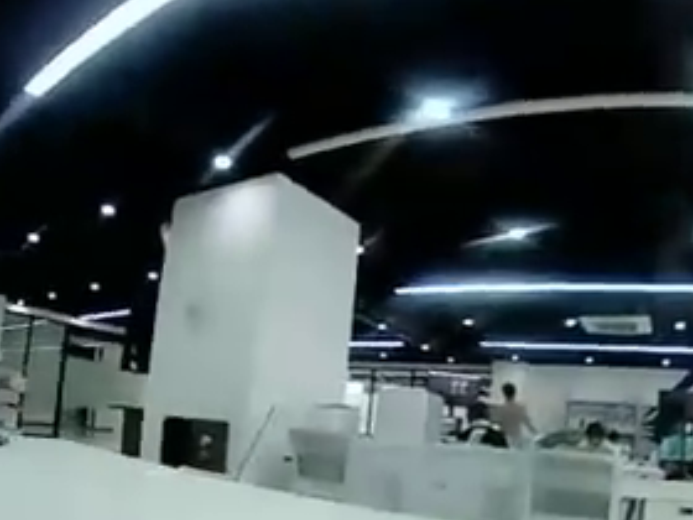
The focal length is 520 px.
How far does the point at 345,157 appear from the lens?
380.7cm

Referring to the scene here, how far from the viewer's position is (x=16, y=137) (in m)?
3.343

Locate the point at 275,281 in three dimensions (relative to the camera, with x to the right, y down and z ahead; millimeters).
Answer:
(-445, 130, 3294)

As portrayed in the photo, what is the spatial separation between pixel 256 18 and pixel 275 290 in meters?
1.673

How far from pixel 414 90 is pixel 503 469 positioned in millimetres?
2363

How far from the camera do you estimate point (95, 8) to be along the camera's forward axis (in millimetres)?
2283

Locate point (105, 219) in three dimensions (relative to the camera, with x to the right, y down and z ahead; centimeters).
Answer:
(-223.6, -47.2, 454.5)

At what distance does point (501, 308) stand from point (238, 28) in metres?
3.890

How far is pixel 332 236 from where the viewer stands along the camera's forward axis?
3.883 metres

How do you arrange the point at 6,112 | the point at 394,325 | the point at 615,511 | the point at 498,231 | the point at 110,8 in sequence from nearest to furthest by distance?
the point at 615,511 < the point at 110,8 < the point at 6,112 < the point at 498,231 < the point at 394,325

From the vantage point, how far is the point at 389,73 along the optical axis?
9.348 ft

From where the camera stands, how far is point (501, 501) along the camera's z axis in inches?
42.80

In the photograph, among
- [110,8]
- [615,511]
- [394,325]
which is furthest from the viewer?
[394,325]

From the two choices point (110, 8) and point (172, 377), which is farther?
point (172, 377)

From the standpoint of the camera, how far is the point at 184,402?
3.196 metres

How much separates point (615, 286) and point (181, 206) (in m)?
4.061

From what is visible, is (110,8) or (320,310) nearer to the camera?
(110,8)

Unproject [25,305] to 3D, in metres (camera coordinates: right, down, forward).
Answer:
(-3.878, 0.364, 5.492)

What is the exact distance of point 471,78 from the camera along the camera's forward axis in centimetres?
279.4

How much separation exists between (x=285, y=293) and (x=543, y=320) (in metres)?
3.215

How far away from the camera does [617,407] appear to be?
17.226 feet

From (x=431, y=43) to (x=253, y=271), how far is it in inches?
68.70

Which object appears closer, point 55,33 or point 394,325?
point 55,33
